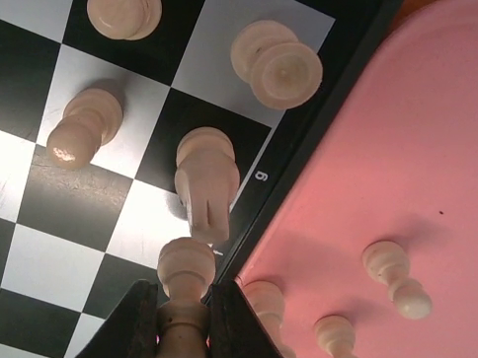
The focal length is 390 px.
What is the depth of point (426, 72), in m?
0.117
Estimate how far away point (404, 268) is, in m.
0.137
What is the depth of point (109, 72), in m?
0.107
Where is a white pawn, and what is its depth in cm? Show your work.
Position in the image: (384, 258)
Opposite edges: (376, 243), (417, 319)
Size in pixels = √((417 − 376)² + (319 − 243)²) = 86 px
True size ≈ 2.9 cm
Distance = focal length × true size ÷ size in pixels = 390 × 2.9 ÷ 86 = 13.2 cm
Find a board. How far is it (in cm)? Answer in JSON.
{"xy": [2, 253], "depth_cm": 13.6}
